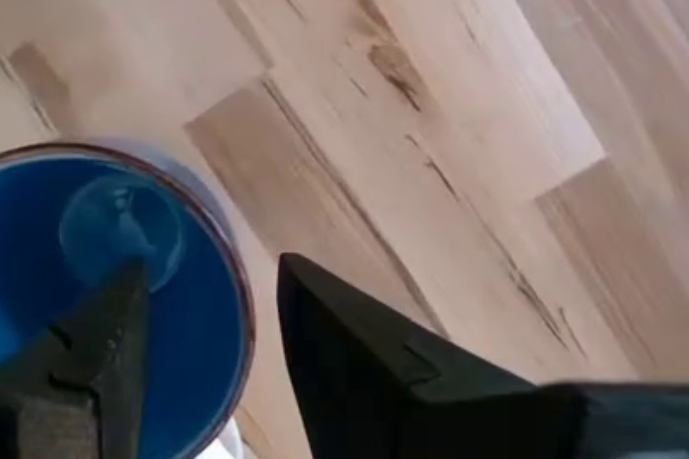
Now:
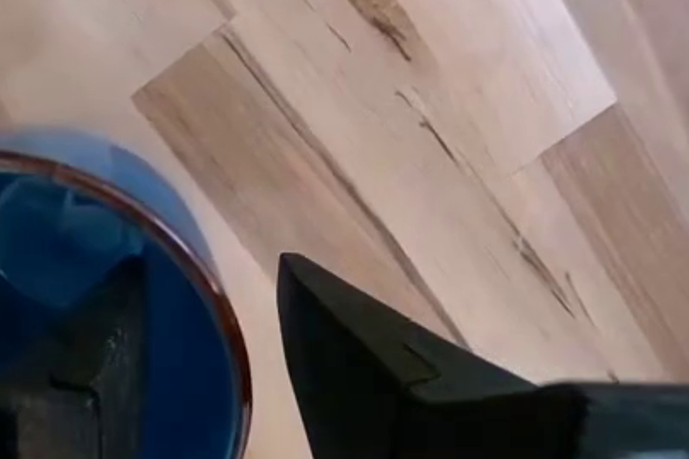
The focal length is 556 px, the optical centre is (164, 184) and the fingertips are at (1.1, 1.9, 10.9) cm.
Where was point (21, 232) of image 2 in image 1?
[85, 229]
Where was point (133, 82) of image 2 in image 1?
[186, 115]
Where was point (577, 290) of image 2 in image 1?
[569, 324]
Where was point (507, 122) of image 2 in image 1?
[505, 167]
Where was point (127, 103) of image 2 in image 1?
[179, 131]
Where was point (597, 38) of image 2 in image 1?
[587, 101]
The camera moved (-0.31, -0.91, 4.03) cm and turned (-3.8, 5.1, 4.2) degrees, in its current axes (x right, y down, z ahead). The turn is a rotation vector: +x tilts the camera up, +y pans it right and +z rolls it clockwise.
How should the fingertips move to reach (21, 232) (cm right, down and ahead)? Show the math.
Same point in image 1: (85, 229)
Lens distortion: small
Corrected for the turn = (85, 229) rotated by (3.8, -5.1, -4.2) degrees = (36, 200)
Parallax in y = 200 - 232 = -32 px
Pixels from centre = 200 - 184 = 16 px
Depth = (focal length · move down - pixels from centre · move ahead) / parallax = (556 · (-0.91) - 16 · 4.03) / (-32) = (-505.96 - 64.48) / (-32) = -570.44 / (-32) = 17.8 cm
Right of the camera = (x - centre x) · depth / focal length = (21 - 164) · 17.8 / 556 = -4.6 cm
Down from the camera = (y - centre y) · depth / focal length = (232 - 184) · 17.8 / 556 = 1.5 cm
Offset = (right, down, depth) - fingertips = (-4.6, 1.5, 17.8) - (1.1, 1.9, 10.9) = (-5.7, -0.4, 6.9) cm
Between the fingers? no
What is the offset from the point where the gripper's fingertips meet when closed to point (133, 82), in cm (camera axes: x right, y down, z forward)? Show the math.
Same point in image 1: (186, 115)
Lens distortion: small
Corrected for the turn = (186, 115) rotated by (3.8, -5.1, -4.2) degrees = (130, 78)
Parallax in y = 78 - 82 = -4 px, too small to triangulate
Depth by eye ≈ 18.2 cm
Right of the camera = (x - centre x) · depth / focal length = (133 - 164) · 18.2 / 556 = -1.0 cm
Down from the camera = (y - centre y) · depth / focal length = (82 - 184) · 18.2 / 556 = -3.3 cm
Offset = (right, down, depth) - fingertips = (-1.0, -3.3, 18.2) - (1.1, 1.9, 10.9) = (-2.1, -5.2, 7.3) cm
Between the fingers? no
